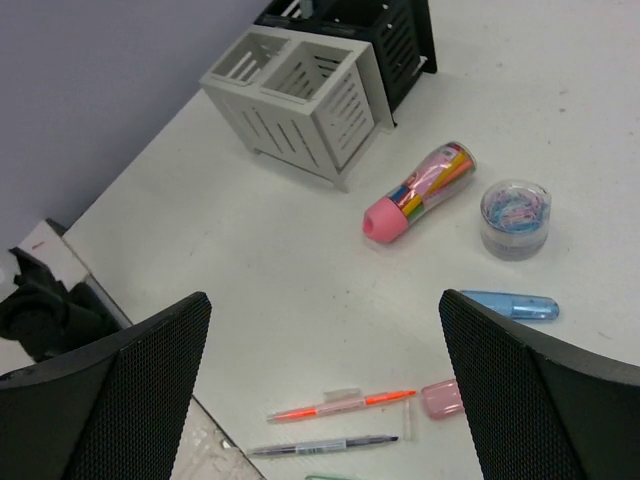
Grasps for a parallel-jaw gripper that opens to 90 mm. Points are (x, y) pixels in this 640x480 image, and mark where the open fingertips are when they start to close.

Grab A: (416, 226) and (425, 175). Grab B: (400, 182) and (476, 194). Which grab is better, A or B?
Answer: B

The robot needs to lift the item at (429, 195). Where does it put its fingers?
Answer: [[395, 185], [447, 217]]

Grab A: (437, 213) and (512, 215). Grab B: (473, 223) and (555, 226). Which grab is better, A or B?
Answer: B

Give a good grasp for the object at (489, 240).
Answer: [[469, 220], [561, 226]]

